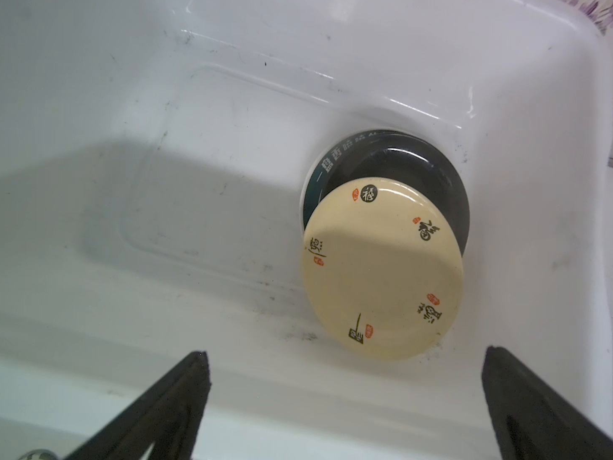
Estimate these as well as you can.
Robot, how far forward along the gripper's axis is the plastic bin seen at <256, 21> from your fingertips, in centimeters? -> 27.8cm in the pointing direction.
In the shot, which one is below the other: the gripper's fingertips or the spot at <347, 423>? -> In the shot, the spot at <347, 423> is below the gripper's fingertips.
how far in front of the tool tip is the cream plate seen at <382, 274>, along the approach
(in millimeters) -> That'd be 126mm.
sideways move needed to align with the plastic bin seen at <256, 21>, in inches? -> That's 3.5in left.
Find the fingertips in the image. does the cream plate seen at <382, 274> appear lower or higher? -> The cream plate seen at <382, 274> is higher in the image.
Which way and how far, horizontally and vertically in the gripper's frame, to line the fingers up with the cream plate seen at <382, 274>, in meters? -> Move 0.031m right and 0.067m down.
